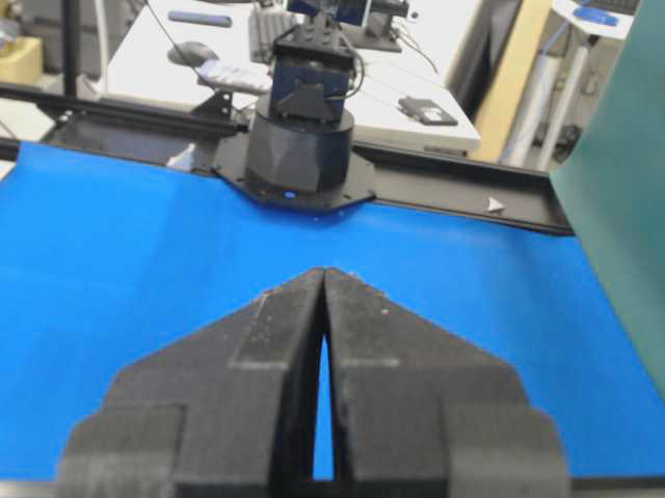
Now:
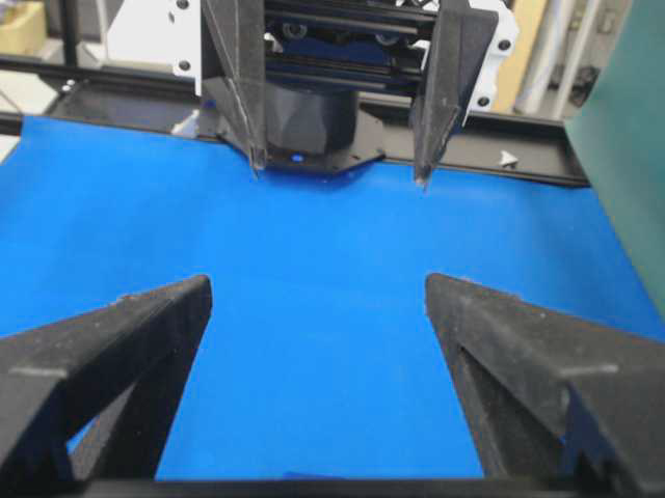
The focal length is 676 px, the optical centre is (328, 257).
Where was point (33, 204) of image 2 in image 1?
[26, 227]
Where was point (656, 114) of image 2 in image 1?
[637, 167]
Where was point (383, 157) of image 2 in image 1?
[374, 198]
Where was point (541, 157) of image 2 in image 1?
[527, 205]
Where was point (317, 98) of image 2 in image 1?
[311, 137]
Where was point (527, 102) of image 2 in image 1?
[512, 156]
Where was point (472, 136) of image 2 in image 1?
[459, 183]
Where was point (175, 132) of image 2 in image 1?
[170, 164]
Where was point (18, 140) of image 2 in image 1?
[13, 165]
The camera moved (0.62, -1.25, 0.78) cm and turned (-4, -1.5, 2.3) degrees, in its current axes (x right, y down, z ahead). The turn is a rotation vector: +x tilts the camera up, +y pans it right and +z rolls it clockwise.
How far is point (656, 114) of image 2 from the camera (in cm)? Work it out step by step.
Same point in image 1: (637, 167)
Lens distortion: small
Corrected for the turn = (637, 167) rotated by (4, 1.5, -2.3) degrees = (658, 104)
Disparity in y = 104 - 114 = -10 px
Pixels from centre = 104 - 257 = -153 px
Depth = (focal length * move down - pixels from centre * move ahead) / disparity = (676 * (-1.25) - (-153) * 0.78) / (-10) = (-845 - (-119.34)) / (-10) = -725.66 / (-10) = 72.6 cm
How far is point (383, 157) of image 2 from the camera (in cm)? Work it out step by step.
Same point in image 1: (374, 198)
Lens distortion: small
Corrected for the turn = (374, 198) rotated by (4, 1.5, -2.3) degrees = (389, 148)
Disparity in y = 148 - 157 = -9 px, too small to triangulate
Depth ≈ 79.8 cm
